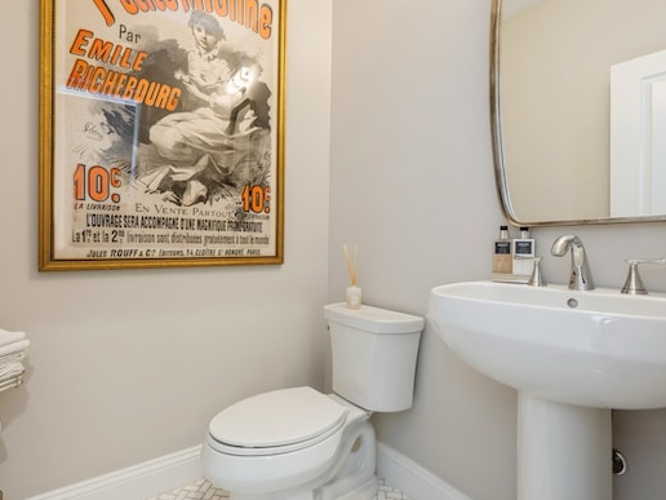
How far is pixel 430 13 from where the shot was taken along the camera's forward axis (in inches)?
56.6

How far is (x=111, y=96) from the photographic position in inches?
52.3

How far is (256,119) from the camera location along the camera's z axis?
1667mm

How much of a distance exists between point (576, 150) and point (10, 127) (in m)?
1.69

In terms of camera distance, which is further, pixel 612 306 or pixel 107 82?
pixel 107 82

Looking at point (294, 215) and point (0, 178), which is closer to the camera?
point (0, 178)

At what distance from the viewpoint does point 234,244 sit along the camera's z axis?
163 centimetres

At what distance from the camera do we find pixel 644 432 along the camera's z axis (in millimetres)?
959

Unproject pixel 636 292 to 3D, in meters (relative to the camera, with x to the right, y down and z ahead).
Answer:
(0.70, 0.10, 0.90)

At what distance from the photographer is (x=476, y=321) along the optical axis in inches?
31.6

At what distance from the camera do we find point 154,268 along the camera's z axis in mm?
1456

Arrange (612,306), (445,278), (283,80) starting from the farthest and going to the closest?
(283,80) → (445,278) → (612,306)

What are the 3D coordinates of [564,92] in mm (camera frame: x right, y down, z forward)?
(665, -453, 1111)

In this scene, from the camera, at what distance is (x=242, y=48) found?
161cm

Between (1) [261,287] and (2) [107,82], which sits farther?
(1) [261,287]

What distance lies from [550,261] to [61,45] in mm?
1668

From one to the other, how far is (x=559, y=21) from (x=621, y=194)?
543 millimetres

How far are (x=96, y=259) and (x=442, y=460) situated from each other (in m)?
1.42

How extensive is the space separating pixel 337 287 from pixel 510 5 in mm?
1280

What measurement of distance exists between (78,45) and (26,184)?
0.49m

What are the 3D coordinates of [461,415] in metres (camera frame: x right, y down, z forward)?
(0.44, 0.57, 1.34)

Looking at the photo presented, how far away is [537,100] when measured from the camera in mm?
1160

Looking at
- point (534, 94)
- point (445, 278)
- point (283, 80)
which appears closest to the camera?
point (534, 94)
